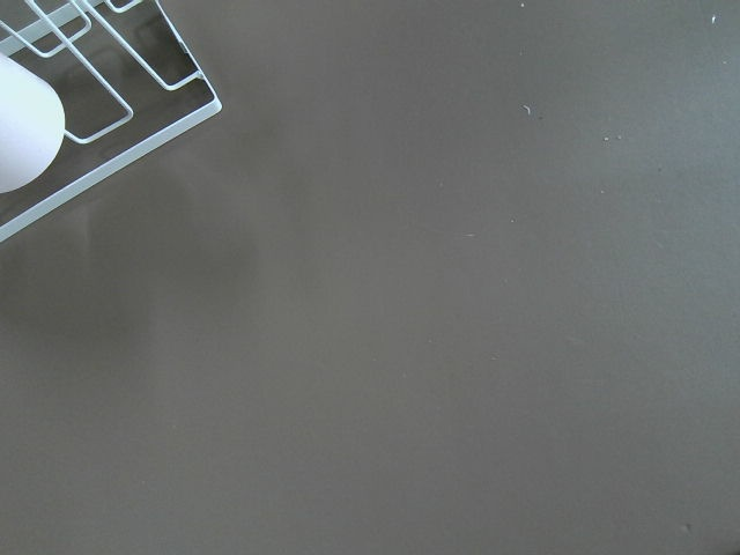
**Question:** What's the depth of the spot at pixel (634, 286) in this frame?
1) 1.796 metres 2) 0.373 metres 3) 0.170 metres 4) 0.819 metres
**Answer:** 2)

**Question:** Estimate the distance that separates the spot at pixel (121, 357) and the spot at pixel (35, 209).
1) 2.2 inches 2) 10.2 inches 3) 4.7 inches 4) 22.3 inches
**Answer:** 3)

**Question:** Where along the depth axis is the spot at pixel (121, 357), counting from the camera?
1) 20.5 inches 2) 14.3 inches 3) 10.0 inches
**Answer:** 2)

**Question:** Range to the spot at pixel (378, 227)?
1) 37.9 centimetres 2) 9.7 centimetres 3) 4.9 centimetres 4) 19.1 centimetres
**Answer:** 1)

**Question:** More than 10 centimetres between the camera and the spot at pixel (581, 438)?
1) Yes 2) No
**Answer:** 1)

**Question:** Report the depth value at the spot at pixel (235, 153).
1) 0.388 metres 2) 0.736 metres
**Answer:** 1)

